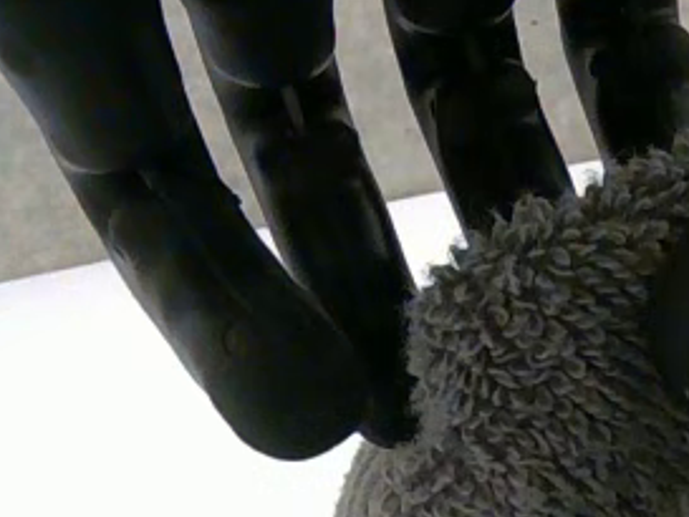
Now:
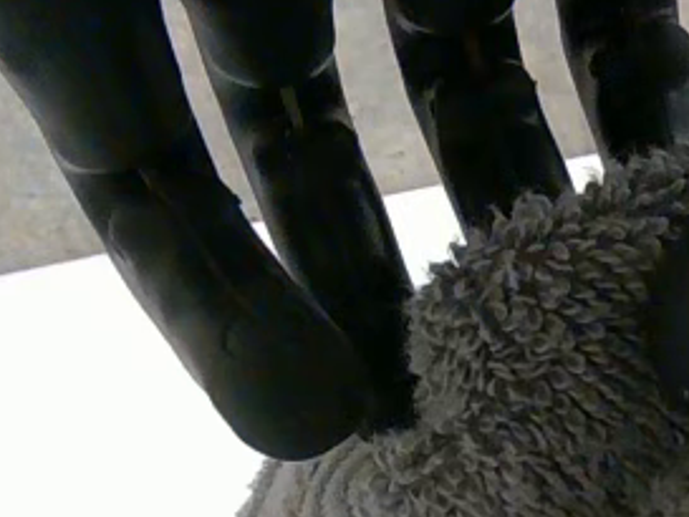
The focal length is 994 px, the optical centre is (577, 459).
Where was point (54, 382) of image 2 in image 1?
[135, 372]
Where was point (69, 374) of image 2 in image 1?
[150, 364]
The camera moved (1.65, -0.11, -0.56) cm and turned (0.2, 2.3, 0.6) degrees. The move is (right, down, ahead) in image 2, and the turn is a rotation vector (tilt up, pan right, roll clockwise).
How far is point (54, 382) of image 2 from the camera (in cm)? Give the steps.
In image 1: (135, 372)
Lens distortion: small
Without the rotation = (135, 372) rotated by (-0.2, -2.3, -0.6) degrees = (86, 379)
Shift in x = 86 − 54 = 32 px
Pixels from centre = 86 − 577 = -491 px
Depth = (focal length × move right − pixels from centre × move ahead) ÷ shift = (994 × 1.65 − (-491) × (-0.56)) ÷ 32 = (1640.1 − 274.96) ÷ 32 = 1365.14 ÷ 32 = 42.7 cm
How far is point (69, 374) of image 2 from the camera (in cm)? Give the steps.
In image 1: (150, 364)
Lens distortion: small
Without the rotation = (150, 364) rotated by (-0.2, -2.3, -0.6) degrees = (101, 371)
Shift in x = 101 − 69 = 32 px
Pixels from centre = 101 − 577 = -476 px
Depth = (focal length × move right − pixels from centre × move ahead) ÷ shift = (994 × 1.65 − (-476) × (-0.56)) ÷ 32 = (1640.1 − 266.56) ÷ 32 = 1373.54 ÷ 32 = 42.9 cm
